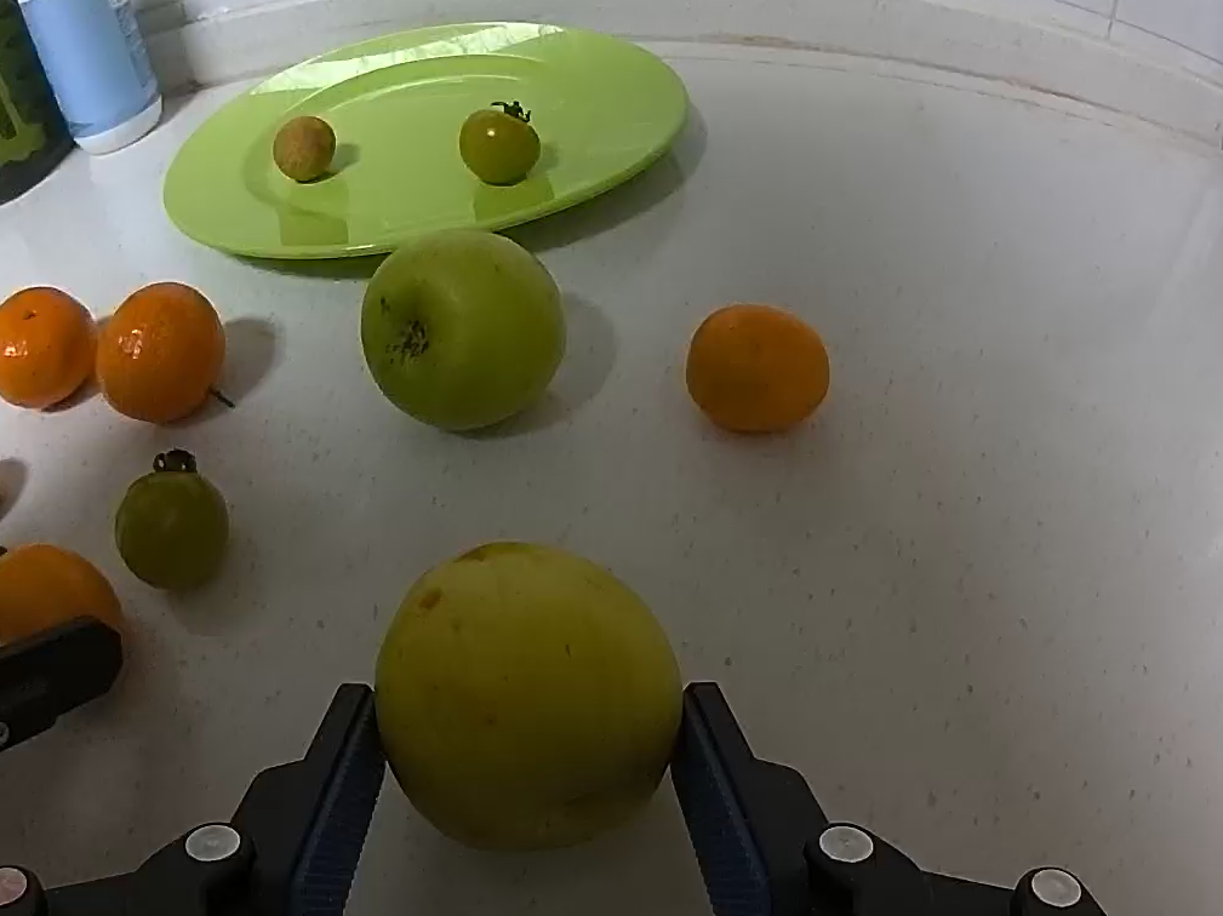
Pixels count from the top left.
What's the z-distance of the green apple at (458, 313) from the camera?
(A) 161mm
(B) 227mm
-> (A) 161mm
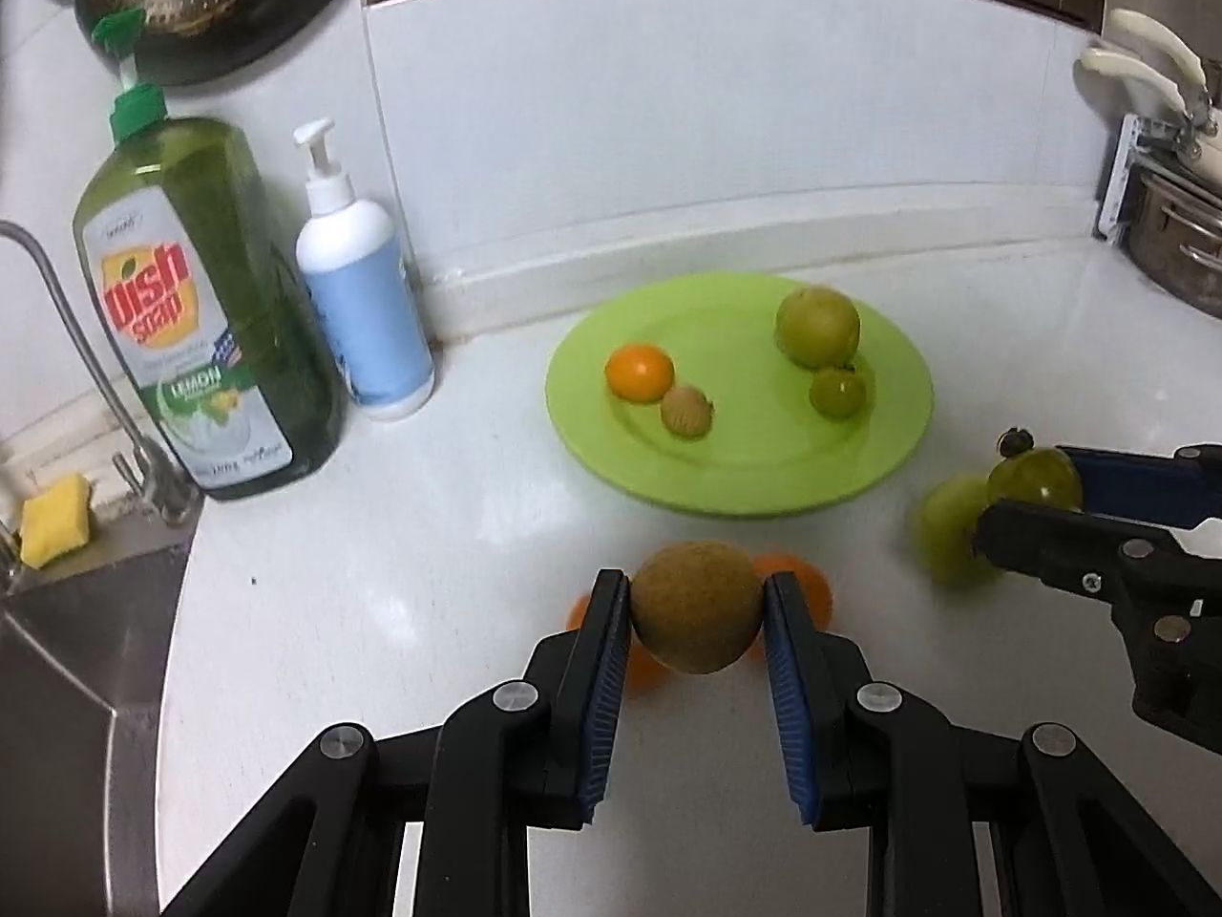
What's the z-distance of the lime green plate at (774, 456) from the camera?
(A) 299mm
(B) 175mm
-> (A) 299mm
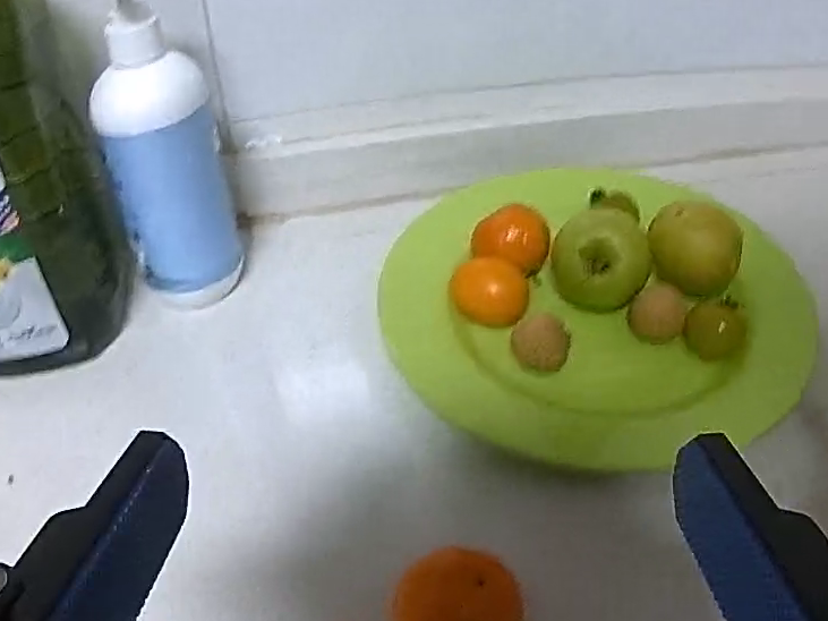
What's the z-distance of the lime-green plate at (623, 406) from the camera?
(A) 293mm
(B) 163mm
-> (A) 293mm
